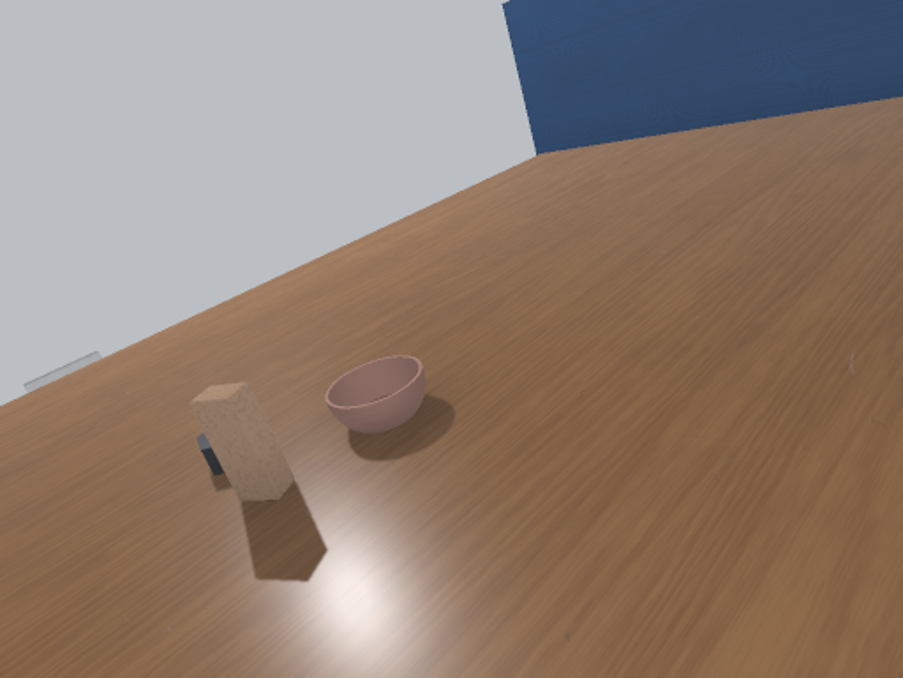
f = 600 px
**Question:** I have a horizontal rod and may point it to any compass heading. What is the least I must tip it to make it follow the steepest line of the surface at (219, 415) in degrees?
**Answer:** 90

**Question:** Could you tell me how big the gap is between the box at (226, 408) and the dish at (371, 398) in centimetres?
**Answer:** 4.0

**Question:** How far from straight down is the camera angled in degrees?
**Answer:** 68

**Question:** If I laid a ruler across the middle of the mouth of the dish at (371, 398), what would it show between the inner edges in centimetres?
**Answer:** 6.1

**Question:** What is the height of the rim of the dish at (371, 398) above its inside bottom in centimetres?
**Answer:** 2.3

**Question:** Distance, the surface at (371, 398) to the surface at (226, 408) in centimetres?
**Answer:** 11.6

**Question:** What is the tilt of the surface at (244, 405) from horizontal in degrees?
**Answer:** 90

